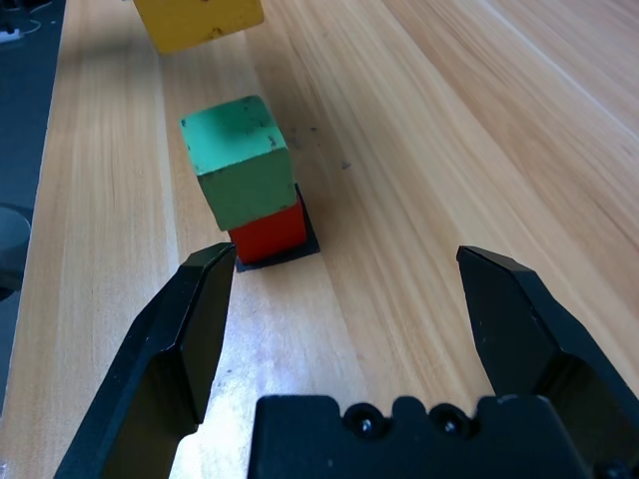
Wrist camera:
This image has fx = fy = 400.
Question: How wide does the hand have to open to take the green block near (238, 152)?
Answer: 37 mm

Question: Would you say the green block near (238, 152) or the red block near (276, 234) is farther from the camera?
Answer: The red block

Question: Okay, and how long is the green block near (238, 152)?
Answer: 53 mm

